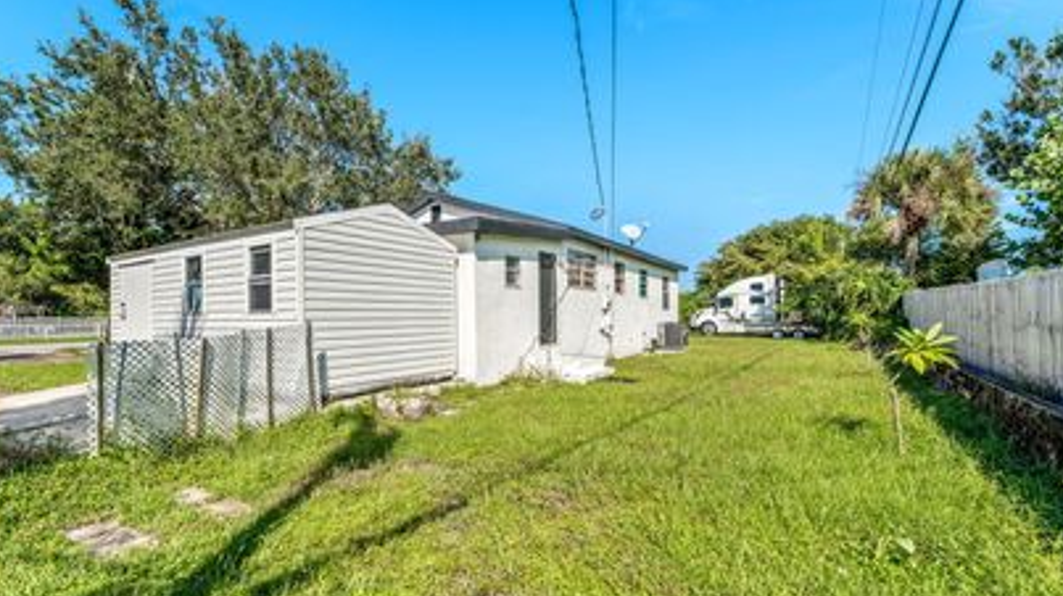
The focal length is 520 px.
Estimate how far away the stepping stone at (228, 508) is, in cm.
405.7
